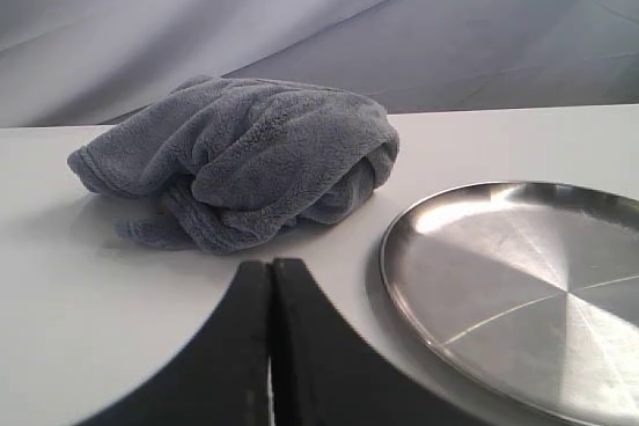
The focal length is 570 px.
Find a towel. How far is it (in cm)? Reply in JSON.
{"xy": [247, 158], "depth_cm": 41.7}
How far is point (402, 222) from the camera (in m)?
0.460
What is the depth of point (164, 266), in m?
0.444
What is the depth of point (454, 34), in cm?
109.3
